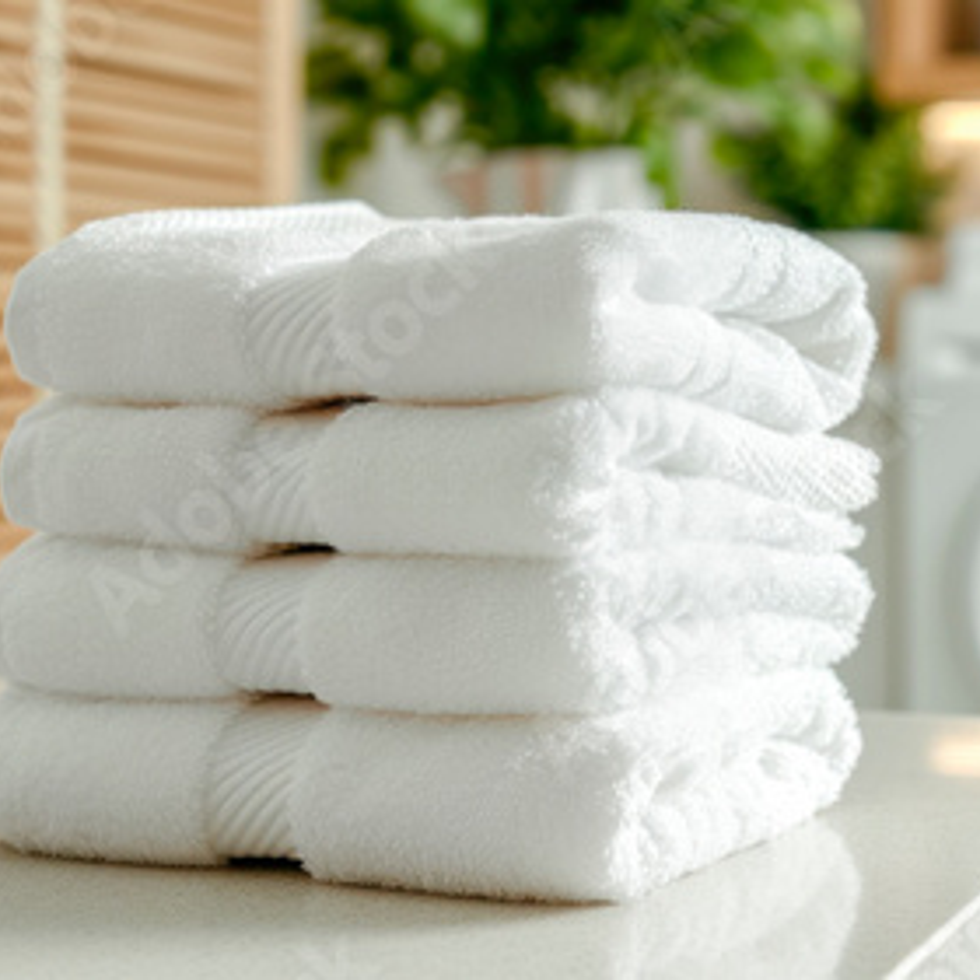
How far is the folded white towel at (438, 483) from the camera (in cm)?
56.0
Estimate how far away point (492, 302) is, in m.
0.562
